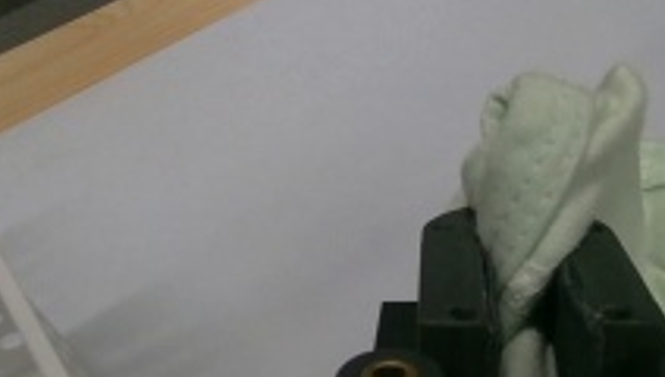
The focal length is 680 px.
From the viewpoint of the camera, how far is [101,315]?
1.028ft

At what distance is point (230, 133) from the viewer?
0.371 meters

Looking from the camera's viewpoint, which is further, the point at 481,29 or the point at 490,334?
the point at 481,29

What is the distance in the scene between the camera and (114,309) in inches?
12.38

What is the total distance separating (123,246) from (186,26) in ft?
0.610

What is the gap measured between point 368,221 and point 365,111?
0.072m

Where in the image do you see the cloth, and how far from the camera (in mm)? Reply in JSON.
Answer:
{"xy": [563, 212], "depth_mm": 96}

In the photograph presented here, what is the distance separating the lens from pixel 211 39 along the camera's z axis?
42.1cm

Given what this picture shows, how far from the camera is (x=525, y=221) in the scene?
9.4 cm

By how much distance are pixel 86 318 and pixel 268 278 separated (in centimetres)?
8.0

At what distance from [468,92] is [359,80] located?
0.201 ft

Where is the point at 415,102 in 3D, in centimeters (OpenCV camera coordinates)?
(4.5, -4.6, 36.4)

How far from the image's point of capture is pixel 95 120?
392mm

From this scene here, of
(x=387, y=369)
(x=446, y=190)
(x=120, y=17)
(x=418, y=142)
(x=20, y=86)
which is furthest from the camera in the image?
(x=120, y=17)

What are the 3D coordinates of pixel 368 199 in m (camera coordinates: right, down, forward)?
(0.018, 0.005, 0.329)

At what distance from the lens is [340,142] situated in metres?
0.354

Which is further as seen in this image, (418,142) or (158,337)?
(418,142)

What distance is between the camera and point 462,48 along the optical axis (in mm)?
384
